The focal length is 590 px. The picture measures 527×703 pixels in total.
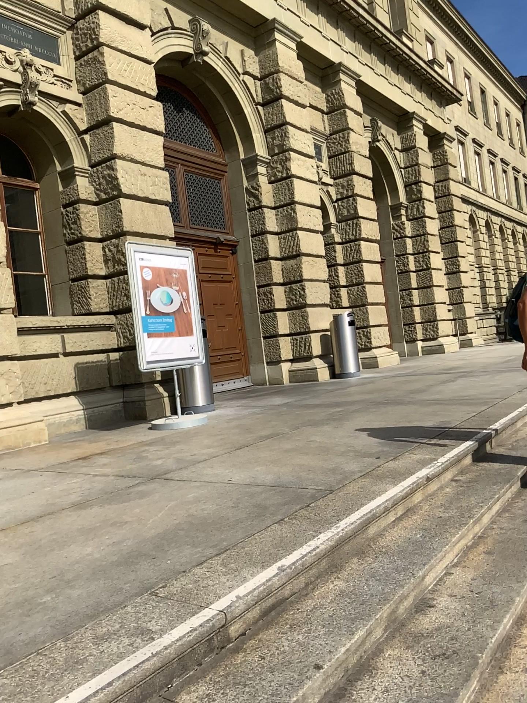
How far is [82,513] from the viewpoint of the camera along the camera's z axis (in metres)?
3.20

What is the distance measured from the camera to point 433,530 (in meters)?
2.79

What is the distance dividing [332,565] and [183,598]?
75cm

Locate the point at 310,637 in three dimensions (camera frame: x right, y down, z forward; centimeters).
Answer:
(16, 95, 190)

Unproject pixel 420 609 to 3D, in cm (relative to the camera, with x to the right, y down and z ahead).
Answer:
(62, 104, 229)

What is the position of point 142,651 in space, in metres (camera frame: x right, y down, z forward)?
(-0.33, 0.85, 1.63)

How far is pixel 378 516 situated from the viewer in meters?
2.95

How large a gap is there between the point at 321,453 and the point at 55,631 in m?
2.42

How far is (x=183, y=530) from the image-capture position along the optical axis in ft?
8.81

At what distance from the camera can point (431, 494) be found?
3.32 m

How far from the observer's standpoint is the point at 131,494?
3.45 metres

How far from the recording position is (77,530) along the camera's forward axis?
2906 millimetres

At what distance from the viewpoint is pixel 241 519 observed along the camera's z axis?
2.77 metres

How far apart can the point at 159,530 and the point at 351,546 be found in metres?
0.89

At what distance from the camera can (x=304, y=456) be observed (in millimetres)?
3938
